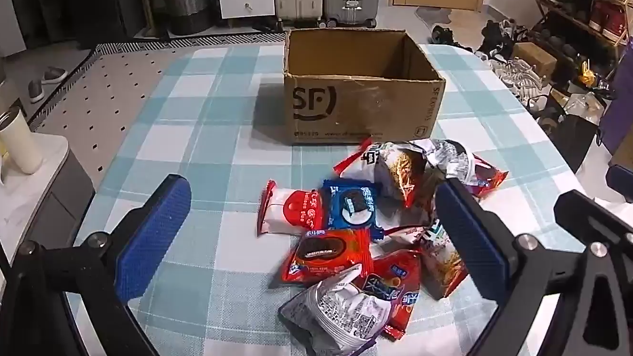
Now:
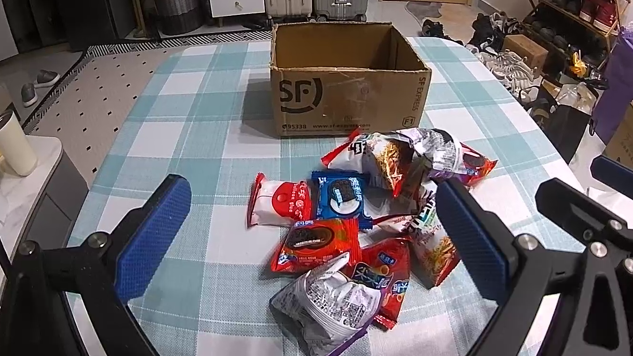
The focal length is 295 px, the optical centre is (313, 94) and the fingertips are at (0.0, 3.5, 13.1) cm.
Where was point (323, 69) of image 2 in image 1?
[337, 77]
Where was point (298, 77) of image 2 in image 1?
[312, 84]
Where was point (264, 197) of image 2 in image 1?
[275, 205]
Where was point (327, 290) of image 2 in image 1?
[338, 301]
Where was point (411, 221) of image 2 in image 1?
[423, 233]
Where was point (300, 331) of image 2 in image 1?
[309, 341]
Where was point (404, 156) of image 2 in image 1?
[417, 167]
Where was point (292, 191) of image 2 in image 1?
[304, 200]
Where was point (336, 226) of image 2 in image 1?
[347, 237]
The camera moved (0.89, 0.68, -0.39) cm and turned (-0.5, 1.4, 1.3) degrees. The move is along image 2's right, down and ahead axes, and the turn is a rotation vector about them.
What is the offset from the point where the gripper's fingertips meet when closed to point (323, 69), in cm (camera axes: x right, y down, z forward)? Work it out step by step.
In image 1: (337, 77)
Lens distortion: small
Corrected for the turn = (337, 77) rotated by (0.5, -1.4, -1.3) degrees = (329, 74)
Parallax in x = 329 − 323 = 6 px, too small to triangulate
Estimated depth ≈ 38.8 cm
Right of the camera = (x − centre x) × depth / focal length = (323 − 313) × 38.8 / 295 = 1.3 cm
Down from the camera = (y − centre y) × depth / focal length = (69 − 94) × 38.8 / 295 = -3.3 cm
From the fingertips = (right, down, depth) − fingertips = (1.3, -3.3, 38.8) − (0.0, 3.5, 13.1) = (1.3, -6.8, 25.7) cm
If I closed now, would that point be between the fingertips? no
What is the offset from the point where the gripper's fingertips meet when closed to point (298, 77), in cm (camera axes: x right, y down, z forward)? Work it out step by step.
In image 1: (312, 84)
Lens distortion: small
Corrected for the turn = (312, 84) rotated by (0.5, -1.4, -1.3) degrees = (305, 82)
Parallax in x = 305 − 298 = 7 px, too small to triangulate
Estimated depth ≈ 38.9 cm
Right of the camera = (x − centre x) × depth / focal length = (298 − 313) × 38.9 / 295 = -2.0 cm
Down from the camera = (y − centre y) × depth / focal length = (77 − 94) × 38.9 / 295 = -2.2 cm
From the fingertips = (right, down, depth) − fingertips = (-2.0, -2.2, 38.9) − (0.0, 3.5, 13.1) = (-2.0, -5.7, 25.8) cm
If I closed now, would that point be between the fingertips? no
